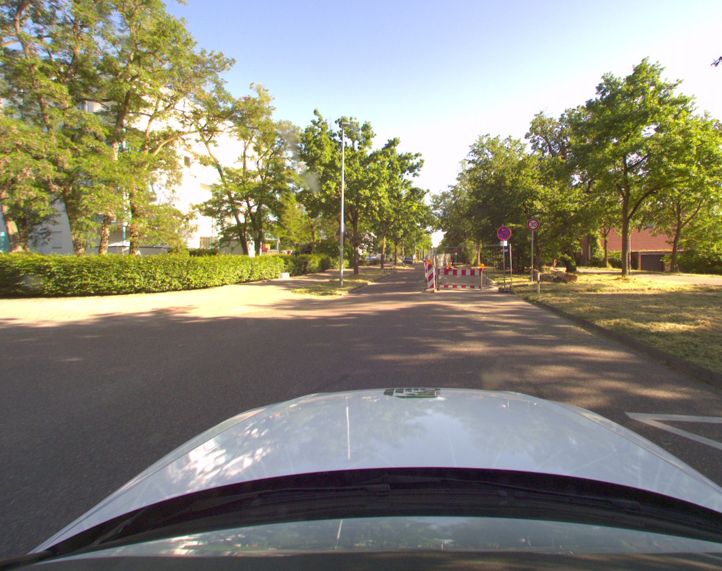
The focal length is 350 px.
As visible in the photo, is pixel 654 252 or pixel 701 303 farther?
pixel 654 252

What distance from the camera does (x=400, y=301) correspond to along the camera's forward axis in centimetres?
1213

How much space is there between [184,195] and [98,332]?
3211 cm

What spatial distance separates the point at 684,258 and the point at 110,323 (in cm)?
3514

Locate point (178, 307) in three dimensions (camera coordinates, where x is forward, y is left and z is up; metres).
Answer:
(12.35, 5.81, -0.65)

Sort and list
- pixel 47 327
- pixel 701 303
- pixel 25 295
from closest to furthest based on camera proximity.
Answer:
pixel 701 303 < pixel 47 327 < pixel 25 295

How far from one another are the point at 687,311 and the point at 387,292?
11.0m

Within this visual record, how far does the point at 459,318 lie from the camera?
27.3 ft

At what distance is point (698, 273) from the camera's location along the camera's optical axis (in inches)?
824

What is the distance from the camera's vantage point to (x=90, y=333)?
28.5ft

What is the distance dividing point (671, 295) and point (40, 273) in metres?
22.5

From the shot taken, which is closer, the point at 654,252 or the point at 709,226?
the point at 709,226

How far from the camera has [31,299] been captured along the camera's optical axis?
14.8m

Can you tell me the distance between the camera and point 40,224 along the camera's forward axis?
841 inches

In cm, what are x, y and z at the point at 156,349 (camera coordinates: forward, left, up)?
(682, 355, -108)

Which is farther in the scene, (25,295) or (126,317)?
(25,295)

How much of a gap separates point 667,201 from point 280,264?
2919 centimetres

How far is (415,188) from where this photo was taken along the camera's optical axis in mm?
37004

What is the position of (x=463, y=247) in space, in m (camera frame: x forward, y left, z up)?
(57.48, -17.80, 6.49)

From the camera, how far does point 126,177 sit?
20.8 m

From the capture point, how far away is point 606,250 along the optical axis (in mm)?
32616

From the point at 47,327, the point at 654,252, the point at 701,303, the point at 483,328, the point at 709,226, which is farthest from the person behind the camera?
the point at 654,252

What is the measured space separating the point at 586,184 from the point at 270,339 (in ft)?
98.0
